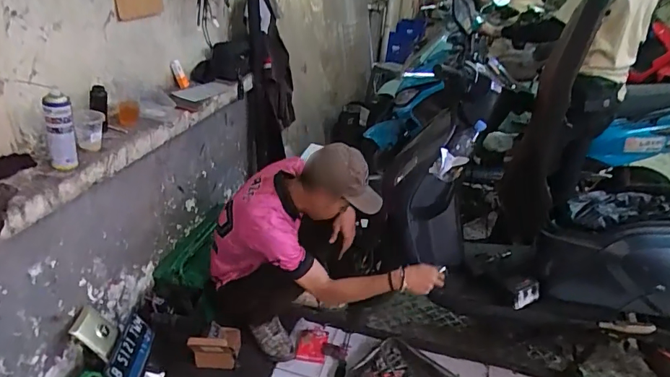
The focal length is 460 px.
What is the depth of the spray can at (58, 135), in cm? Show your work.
Endpoints: (53, 89), (66, 171)
Real size ≈ 22.0 cm
Apparent size = √((66 − 53)² + (171 − 89)²) = 83 px
Depth = focal length × real size / apparent size = 460 × 22.0 / 83 = 121.9 cm
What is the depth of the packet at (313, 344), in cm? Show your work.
Endpoints: (315, 328), (310, 361)
Real size ≈ 13.0 cm
Apparent size = √((315 − 310)² + (361 − 328)²) = 33 px
Depth = focal length × real size / apparent size = 460 × 13.0 / 33 = 181.2 cm
